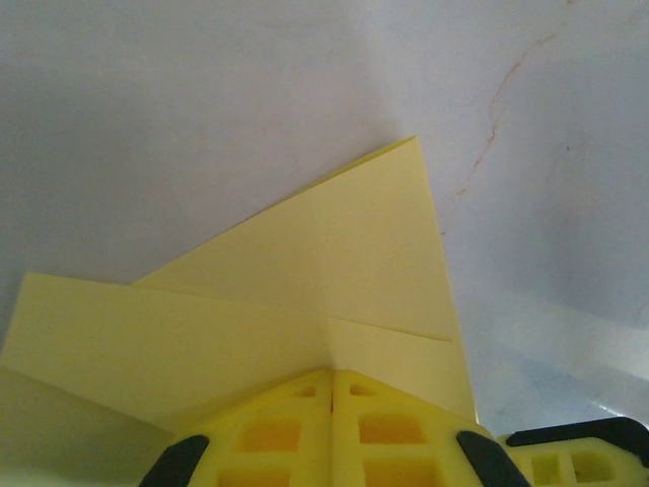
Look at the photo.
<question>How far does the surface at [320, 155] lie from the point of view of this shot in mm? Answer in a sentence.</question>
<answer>The surface at [320, 155] is at a depth of 82 millimetres.</answer>
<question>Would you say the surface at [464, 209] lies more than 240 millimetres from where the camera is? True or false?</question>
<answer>false</answer>
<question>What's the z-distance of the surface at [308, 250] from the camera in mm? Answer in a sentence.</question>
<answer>The estimated depth of the surface at [308, 250] from the camera is 84 millimetres.</answer>
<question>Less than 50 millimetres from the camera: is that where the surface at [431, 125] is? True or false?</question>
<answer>false</answer>
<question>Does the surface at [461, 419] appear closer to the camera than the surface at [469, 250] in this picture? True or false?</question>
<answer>true</answer>
